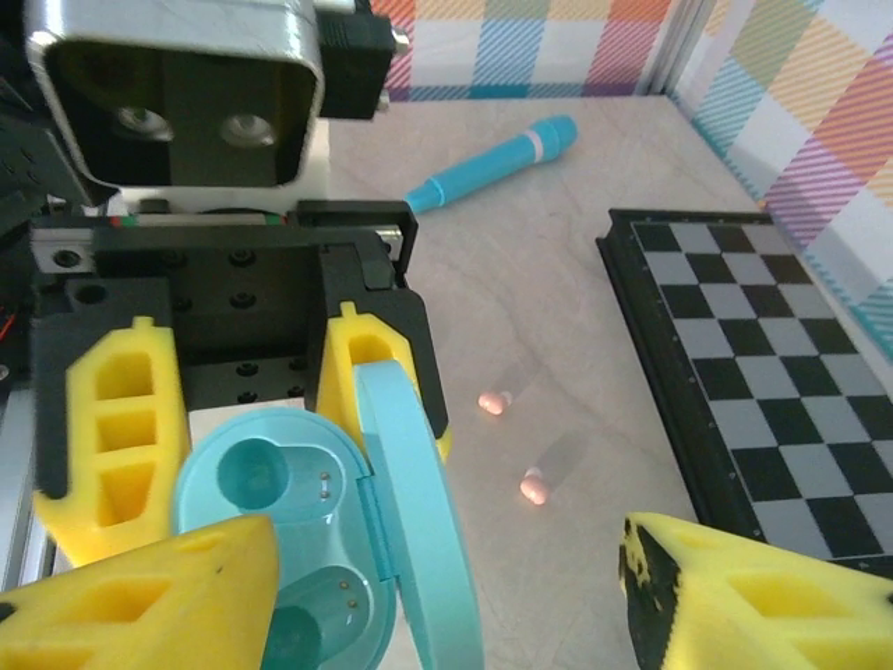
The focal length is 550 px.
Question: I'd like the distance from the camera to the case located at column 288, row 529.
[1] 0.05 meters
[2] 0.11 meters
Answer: 2

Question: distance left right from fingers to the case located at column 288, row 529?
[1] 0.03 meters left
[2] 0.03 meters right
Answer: 1

